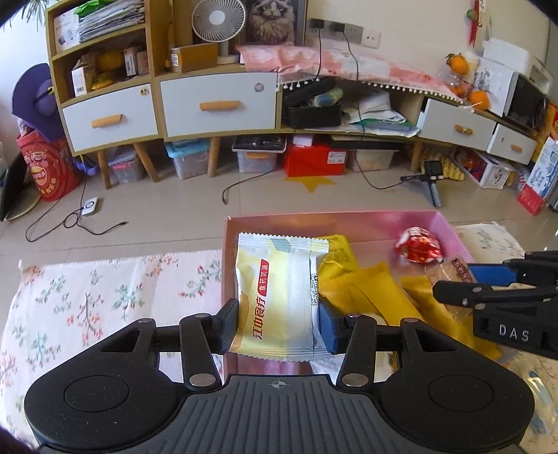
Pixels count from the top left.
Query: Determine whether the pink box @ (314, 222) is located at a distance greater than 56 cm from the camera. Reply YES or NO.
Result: NO
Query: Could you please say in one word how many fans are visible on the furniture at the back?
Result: One
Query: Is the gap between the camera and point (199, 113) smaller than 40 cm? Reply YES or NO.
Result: NO
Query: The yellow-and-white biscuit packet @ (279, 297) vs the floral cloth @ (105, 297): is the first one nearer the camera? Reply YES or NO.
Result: YES
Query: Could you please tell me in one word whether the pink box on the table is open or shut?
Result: Open
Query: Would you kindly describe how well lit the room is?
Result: The room is brightly and fairly evenly lit.
